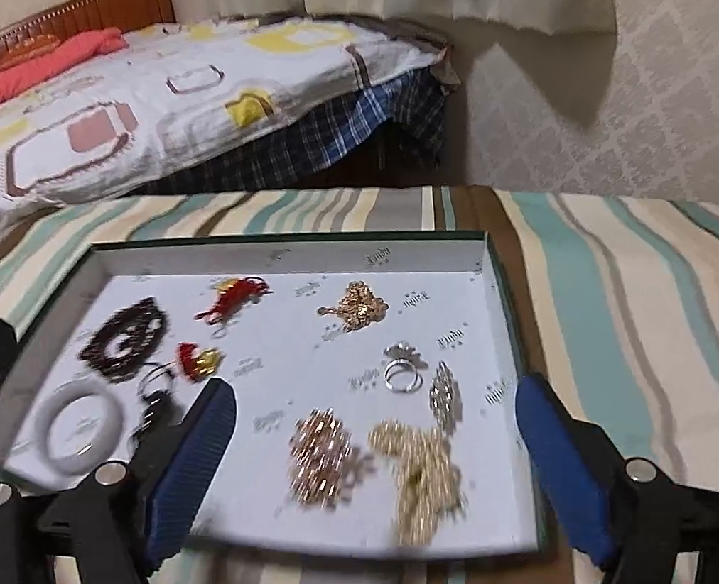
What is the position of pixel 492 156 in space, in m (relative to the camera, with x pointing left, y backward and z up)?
(-0.303, -0.932, 0.309)

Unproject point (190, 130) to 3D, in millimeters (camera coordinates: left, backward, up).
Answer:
(286, -654, 268)

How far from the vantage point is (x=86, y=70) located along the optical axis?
1.252m

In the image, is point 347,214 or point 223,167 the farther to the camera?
point 223,167

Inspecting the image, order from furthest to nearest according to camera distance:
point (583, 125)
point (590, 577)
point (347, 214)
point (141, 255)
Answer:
1. point (583, 125)
2. point (347, 214)
3. point (141, 255)
4. point (590, 577)

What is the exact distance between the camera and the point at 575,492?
0.077 m

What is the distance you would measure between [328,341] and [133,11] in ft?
8.866

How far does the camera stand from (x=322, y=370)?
10.17 inches

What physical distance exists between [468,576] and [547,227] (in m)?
0.289

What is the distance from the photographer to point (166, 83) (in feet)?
2.407

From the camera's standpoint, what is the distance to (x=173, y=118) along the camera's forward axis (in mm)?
659

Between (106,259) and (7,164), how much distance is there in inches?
19.63

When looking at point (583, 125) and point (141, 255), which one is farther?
point (583, 125)

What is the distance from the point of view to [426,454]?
19.1 centimetres

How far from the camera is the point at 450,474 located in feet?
0.616

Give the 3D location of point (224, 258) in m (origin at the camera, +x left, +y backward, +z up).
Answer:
(0.104, -0.324, 0.025)

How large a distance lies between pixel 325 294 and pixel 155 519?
0.796 ft

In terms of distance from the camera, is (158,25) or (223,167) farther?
(158,25)

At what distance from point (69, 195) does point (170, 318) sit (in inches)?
16.71

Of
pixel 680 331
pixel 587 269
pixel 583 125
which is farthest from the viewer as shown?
pixel 583 125

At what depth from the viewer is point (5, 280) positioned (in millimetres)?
362

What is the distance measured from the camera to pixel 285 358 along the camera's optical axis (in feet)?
0.873

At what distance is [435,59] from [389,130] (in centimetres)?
19.0
